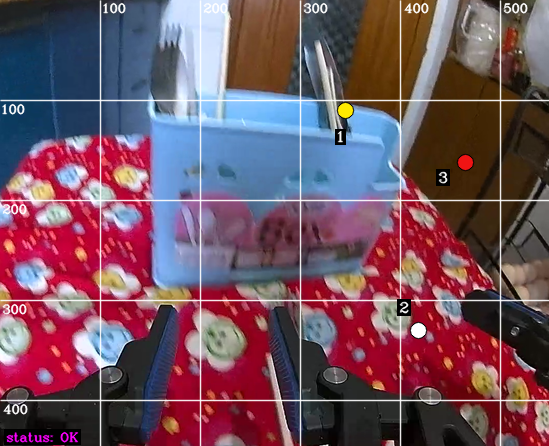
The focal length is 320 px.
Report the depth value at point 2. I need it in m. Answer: 0.246 m
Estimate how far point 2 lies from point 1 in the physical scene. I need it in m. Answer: 0.193 m
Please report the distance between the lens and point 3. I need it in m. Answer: 0.934 m
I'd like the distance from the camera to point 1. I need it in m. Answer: 0.245 m
